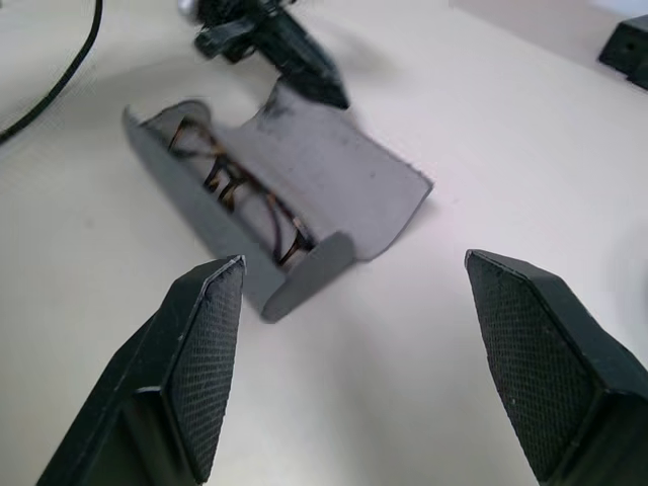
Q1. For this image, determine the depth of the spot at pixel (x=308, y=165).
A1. Roughly 26.9 centimetres

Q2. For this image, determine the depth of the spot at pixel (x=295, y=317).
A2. Roughly 19.5 centimetres

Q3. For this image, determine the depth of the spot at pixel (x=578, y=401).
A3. Roughly 6.0 centimetres

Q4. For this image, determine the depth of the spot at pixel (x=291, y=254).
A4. Roughly 20.5 centimetres

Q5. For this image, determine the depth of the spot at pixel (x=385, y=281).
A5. Roughly 21.1 centimetres

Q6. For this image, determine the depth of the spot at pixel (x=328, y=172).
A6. Roughly 26.5 centimetres

